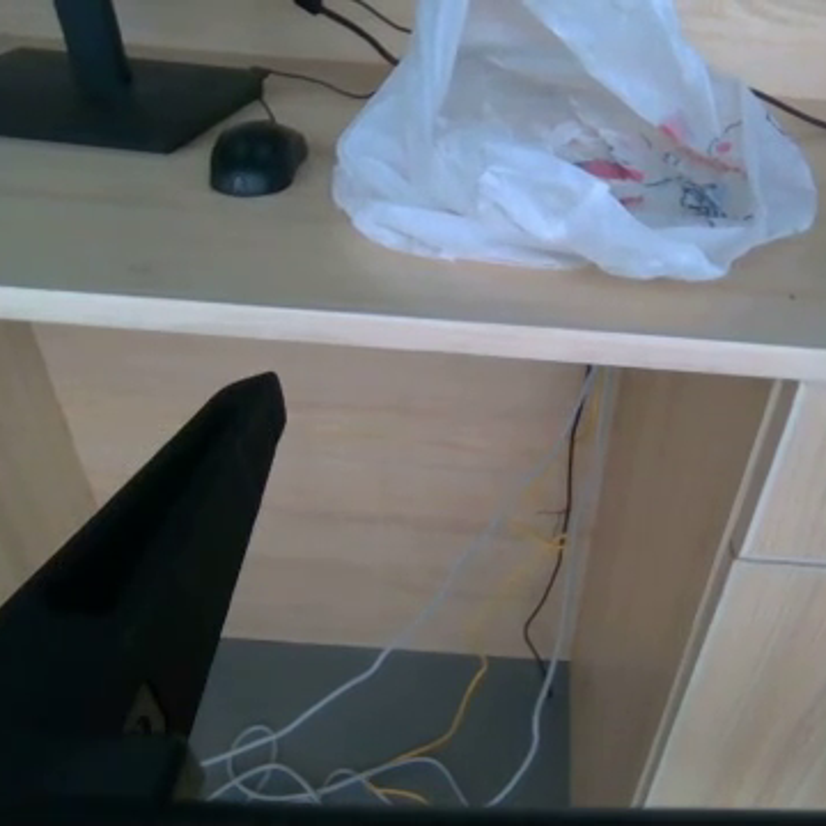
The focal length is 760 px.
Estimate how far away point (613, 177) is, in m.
0.534
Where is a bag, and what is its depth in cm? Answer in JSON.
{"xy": [563, 191], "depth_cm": 35.0}
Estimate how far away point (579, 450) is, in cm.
100.9
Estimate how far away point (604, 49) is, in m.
0.553
